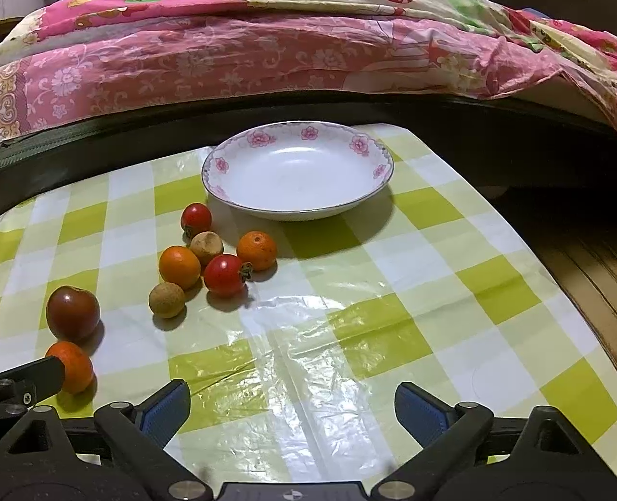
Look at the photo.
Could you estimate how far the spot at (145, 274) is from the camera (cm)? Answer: 27.5cm
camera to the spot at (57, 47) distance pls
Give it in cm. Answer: 33.3cm
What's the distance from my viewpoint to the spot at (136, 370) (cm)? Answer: 20.7cm
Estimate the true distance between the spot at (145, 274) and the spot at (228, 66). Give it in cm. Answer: 27.3cm
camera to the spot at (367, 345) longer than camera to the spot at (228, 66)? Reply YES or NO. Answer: NO
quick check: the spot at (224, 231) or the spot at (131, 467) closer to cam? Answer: the spot at (131, 467)
